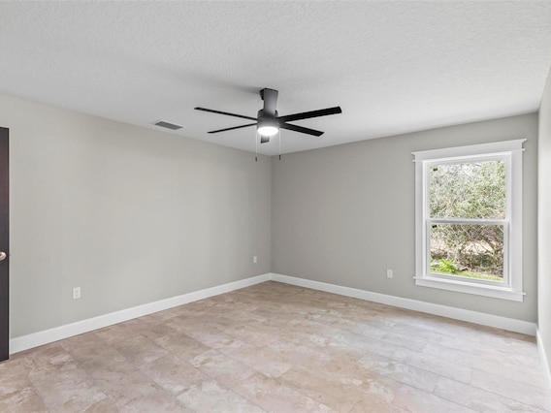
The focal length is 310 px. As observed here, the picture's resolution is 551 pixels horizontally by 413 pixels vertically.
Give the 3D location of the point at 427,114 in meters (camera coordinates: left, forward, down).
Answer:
(-1.76, 3.53, -1.06)

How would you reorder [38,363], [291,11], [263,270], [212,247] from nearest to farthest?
[291,11] → [38,363] → [212,247] → [263,270]

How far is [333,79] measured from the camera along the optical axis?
2.63 meters

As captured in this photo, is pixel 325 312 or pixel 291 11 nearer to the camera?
pixel 291 11

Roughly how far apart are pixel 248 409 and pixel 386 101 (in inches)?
117

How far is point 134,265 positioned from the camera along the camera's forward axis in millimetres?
4076

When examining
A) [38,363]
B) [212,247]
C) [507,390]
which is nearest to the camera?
[507,390]

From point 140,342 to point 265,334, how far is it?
1.33 metres

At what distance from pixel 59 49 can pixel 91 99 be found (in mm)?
1034

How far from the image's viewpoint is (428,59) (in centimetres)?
226

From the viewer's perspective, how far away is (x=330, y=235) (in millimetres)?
5250

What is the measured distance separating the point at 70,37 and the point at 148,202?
2.48 metres

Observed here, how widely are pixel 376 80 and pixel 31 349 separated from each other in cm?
421

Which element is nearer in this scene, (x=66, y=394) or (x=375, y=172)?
(x=66, y=394)

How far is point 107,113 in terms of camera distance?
3.62m

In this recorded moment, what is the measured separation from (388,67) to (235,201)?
3.64 meters

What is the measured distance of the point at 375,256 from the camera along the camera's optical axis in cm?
468

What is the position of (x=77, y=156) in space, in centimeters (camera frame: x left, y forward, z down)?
(227, 355, -57)

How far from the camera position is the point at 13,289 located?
10.1ft

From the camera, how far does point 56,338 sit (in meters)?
3.33

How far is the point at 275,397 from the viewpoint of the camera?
2.29 metres

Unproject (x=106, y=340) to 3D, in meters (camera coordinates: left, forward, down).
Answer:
(1.82, 3.32, 1.45)

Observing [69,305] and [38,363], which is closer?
[38,363]
